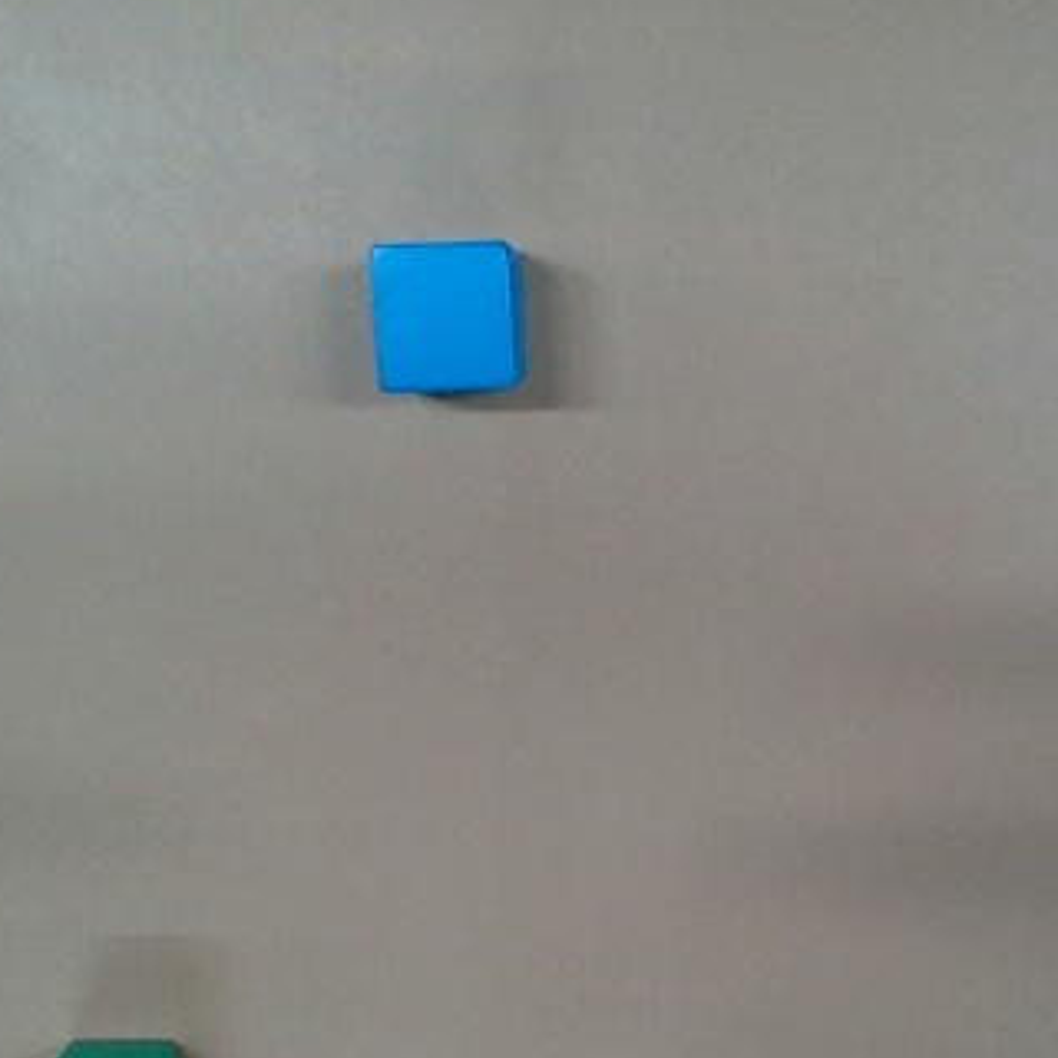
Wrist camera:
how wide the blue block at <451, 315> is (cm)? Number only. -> 5.2
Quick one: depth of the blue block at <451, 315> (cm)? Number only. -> 44.4
